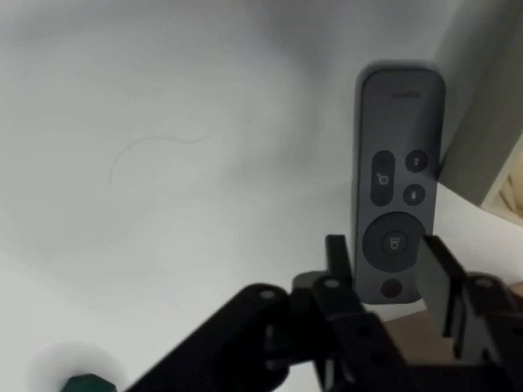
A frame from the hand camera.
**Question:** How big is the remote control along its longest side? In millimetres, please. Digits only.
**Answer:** 143

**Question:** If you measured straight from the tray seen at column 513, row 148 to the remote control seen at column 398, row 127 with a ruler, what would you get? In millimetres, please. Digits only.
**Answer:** 65

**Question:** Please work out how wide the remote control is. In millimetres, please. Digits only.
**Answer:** 49

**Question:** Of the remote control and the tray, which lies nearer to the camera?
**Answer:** tray

